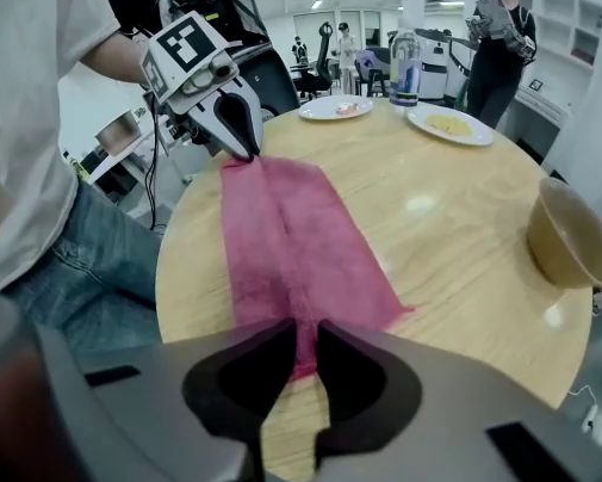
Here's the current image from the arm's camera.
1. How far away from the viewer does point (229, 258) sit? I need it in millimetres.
167 mm.
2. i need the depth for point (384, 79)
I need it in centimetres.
120.6 cm.
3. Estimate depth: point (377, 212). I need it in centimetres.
16.0 cm.
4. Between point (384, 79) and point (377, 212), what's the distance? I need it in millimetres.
1936 mm.
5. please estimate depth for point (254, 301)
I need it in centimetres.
14.5 cm.
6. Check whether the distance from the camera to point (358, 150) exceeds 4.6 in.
Yes.
